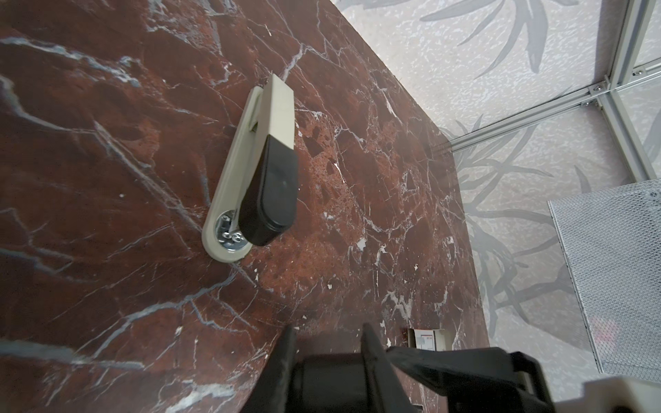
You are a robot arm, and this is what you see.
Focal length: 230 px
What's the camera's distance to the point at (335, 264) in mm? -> 258 millimetres
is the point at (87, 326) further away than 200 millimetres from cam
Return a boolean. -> False
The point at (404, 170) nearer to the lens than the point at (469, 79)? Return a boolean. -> True
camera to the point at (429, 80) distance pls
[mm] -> 580 millimetres
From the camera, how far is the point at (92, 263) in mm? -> 123 millimetres
